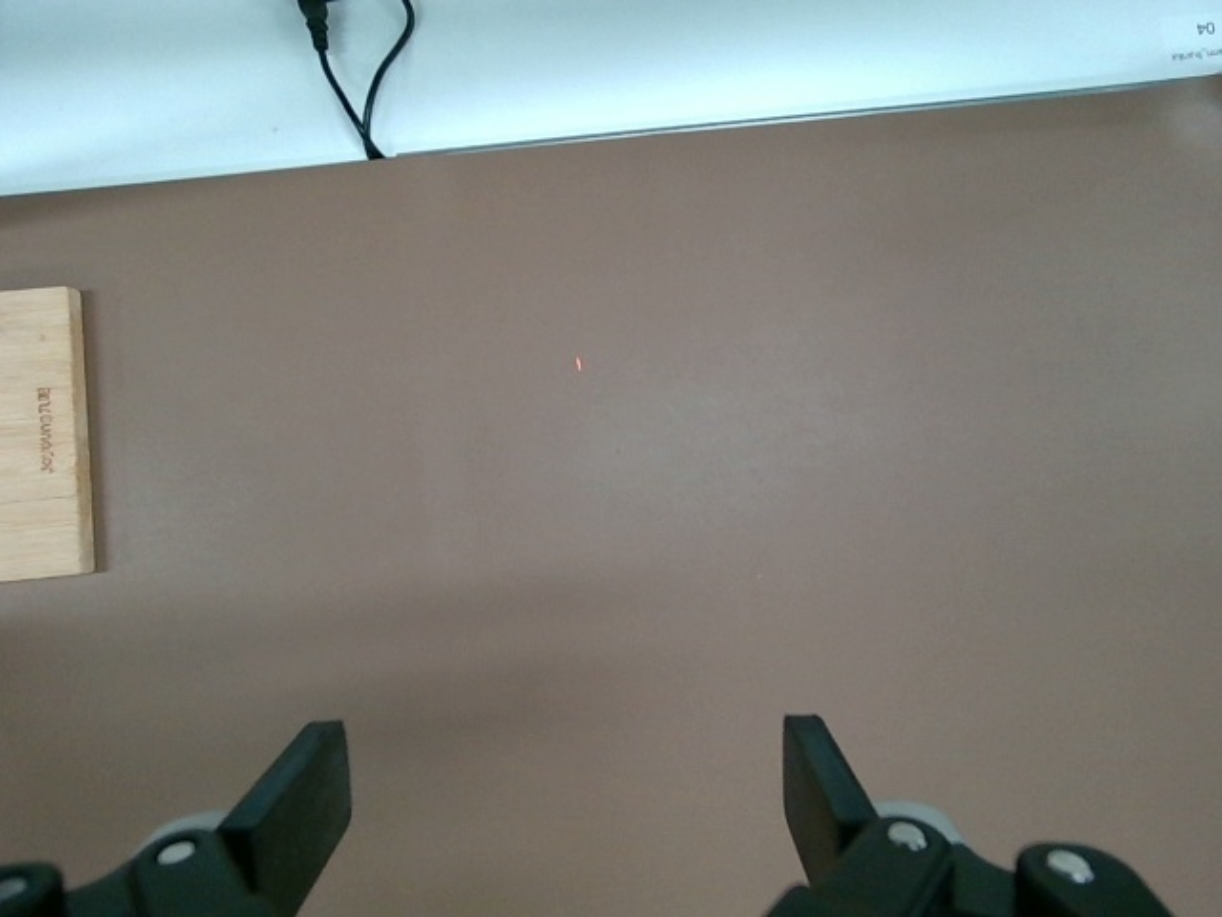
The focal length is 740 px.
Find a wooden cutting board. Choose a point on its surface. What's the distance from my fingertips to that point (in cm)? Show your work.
Where the fingertips would meet: at (567, 730), depth: about 16.4 cm
Wooden cutting board: at (44, 428), depth: about 59.5 cm
Forward = object depth - fingertip depth = 59.5 - 16.4 = 43.1 cm
Right of the fingertips: about -45.4 cm
Down from the fingertips: about -8.6 cm
Distance = sqrt(forward^2 + right^2 + down^2) = sqrt(43.1^2 + (-45.4)^2 + (-8.6)^2) = 63.2 cm
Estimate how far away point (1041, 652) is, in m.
0.61
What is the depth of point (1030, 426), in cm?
61.9
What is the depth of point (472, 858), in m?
0.60
